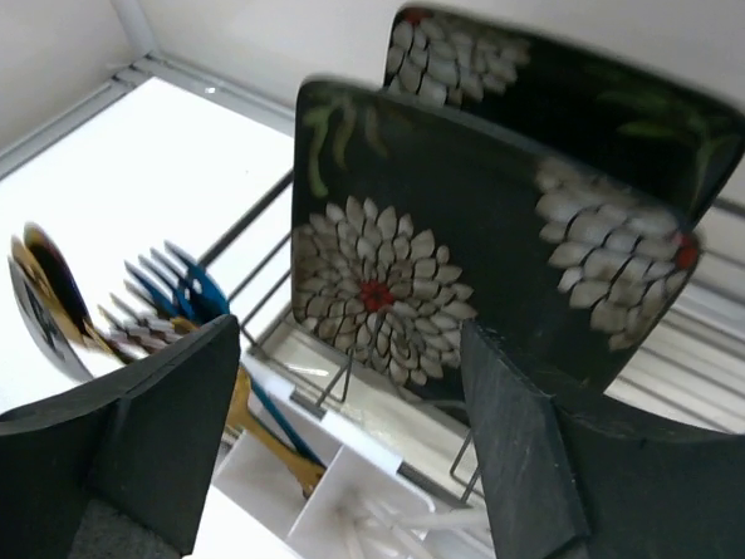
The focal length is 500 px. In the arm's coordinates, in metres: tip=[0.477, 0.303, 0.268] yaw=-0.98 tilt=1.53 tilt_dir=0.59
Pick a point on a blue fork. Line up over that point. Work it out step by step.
Blue fork: at (192, 297)
Where the gripper would land: (359, 436)
Gap right in the image ≈ -0.068 m
Gap up in the image ≈ 0.040 m
Image right, in the arm's axes = (cos(yaw), sin(yaw)) = (cos(-0.98), sin(-0.98)) = (0.557, -0.830)
Image up, in the arm's axes = (-sin(yaw), cos(yaw)) = (0.830, 0.557)
Move = gap right · image right + gap up · image up = -0.068 · (0.557, -0.830) + 0.040 · (0.830, 0.557) = (-0.005, 0.079) m
Target = tip + move = (0.477, 0.303) + (-0.005, 0.079) = (0.472, 0.382) m
Length of the move = √((-0.005)² + 0.079²) = 0.079 m
Lined up before moving (within 0.02 m)? 0.079 ≥ 0.02, so no
